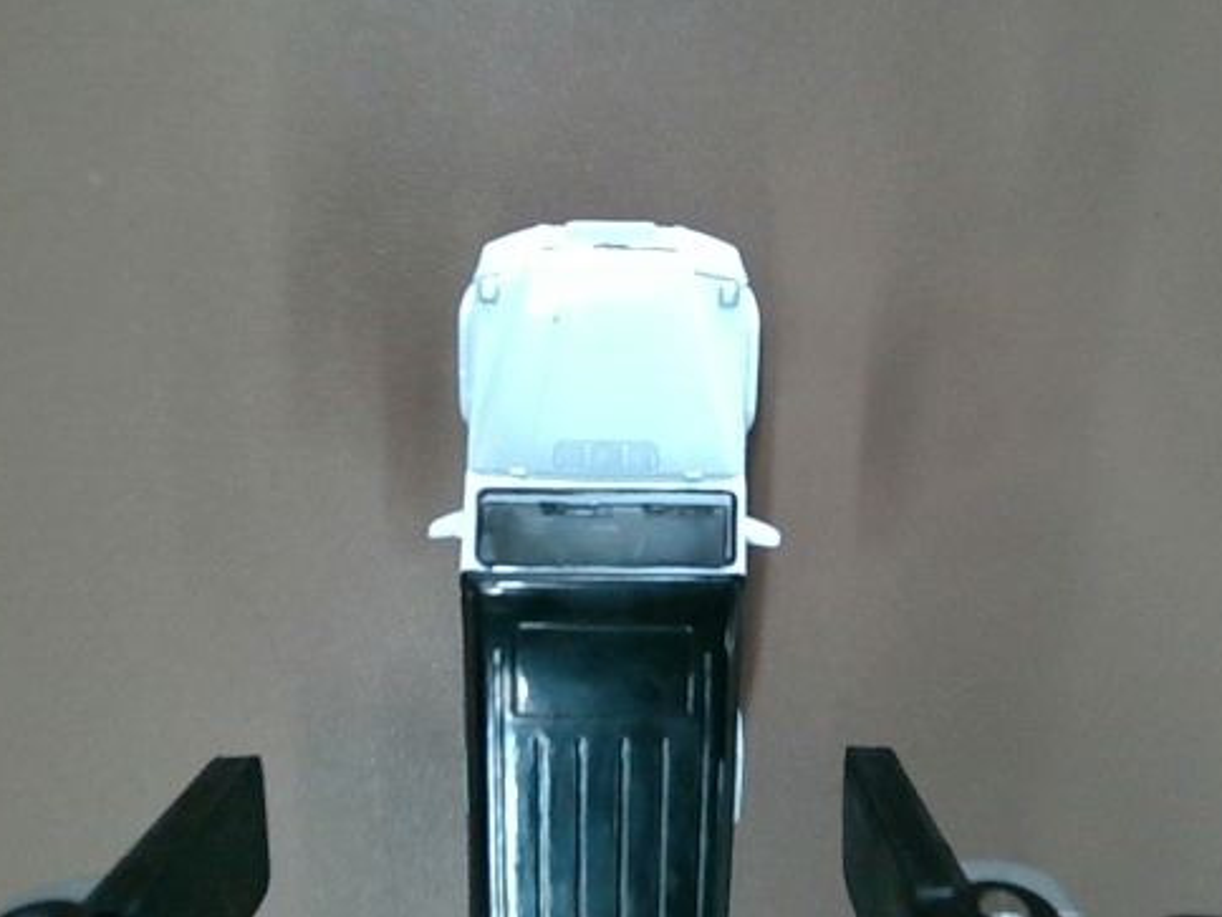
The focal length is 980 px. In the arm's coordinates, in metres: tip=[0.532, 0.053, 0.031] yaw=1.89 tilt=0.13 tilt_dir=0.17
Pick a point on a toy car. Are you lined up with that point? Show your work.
Toy car: pixel (604, 531)
Going straight down, the gripper lands at: (560, 775)
Error right in the image ≈ 0.008 m
Error up in the image ≈ 0.044 m
Image right, in the arm's axes = (cos(yaw), sin(yaw)) = (cos(1.89), sin(1.89)) = (-0.314, 0.949)
Image up, in the arm's axes = (-sin(yaw), cos(yaw)) = (-0.949, -0.314)
Move = error right * image right + error up * image up = 0.008 * (-0.314, 0.949) + 0.044 * (-0.949, -0.314) = (-0.044, -0.006) m
New position = tip + move = (0.532, 0.053) + (-0.044, -0.006) = (0.488, 0.047) m
Length of the move = sqrt((-0.044)^2 + (-0.006)^2) = 0.044 m
Lined up (within 0.02 m)? 0.044 >= 0.02, so no
